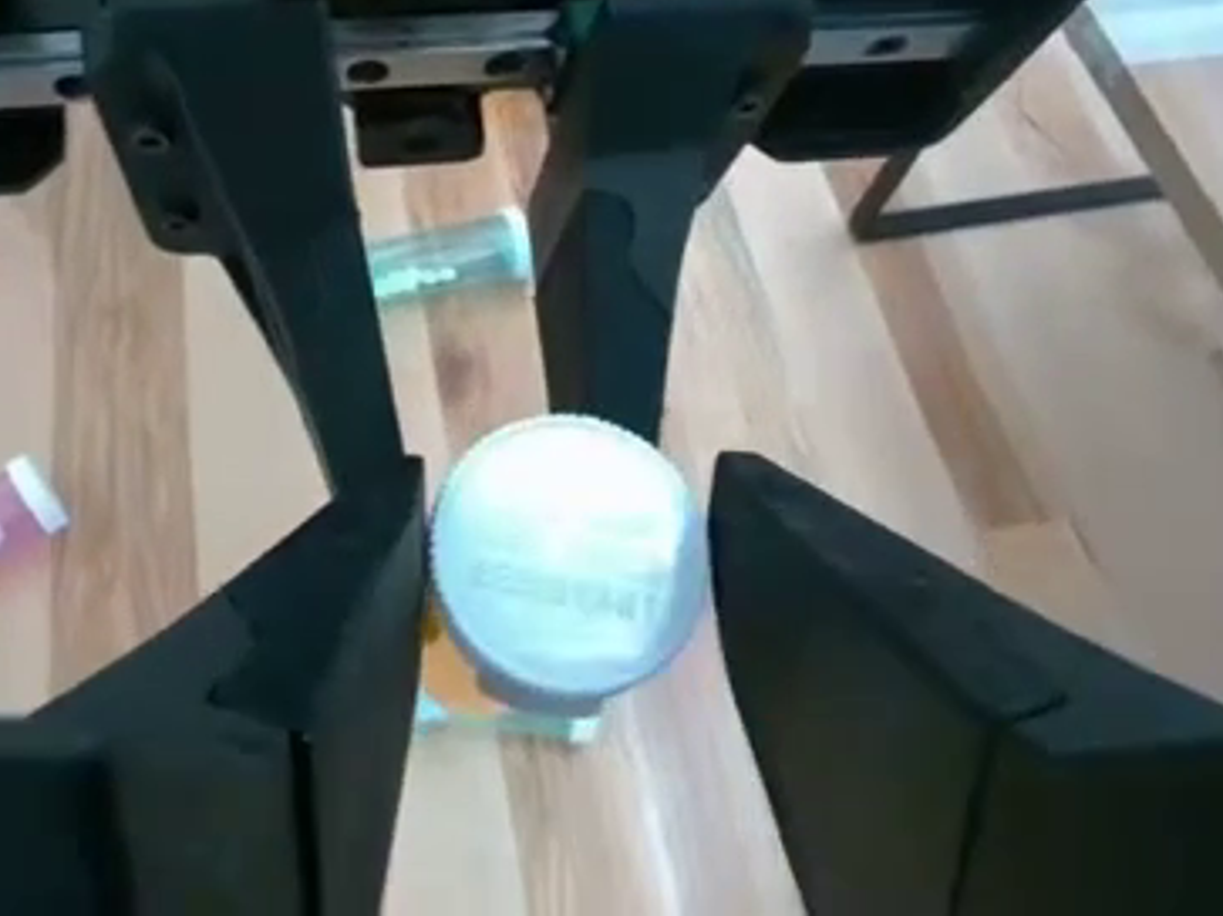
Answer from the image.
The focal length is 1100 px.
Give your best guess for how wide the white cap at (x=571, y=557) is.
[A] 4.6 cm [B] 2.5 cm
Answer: [B]
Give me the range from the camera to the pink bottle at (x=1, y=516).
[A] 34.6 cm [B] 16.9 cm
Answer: [A]
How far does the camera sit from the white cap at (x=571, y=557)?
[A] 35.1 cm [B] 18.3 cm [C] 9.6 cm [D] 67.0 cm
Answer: [C]
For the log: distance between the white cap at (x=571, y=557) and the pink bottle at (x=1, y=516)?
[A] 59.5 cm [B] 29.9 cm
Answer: [B]
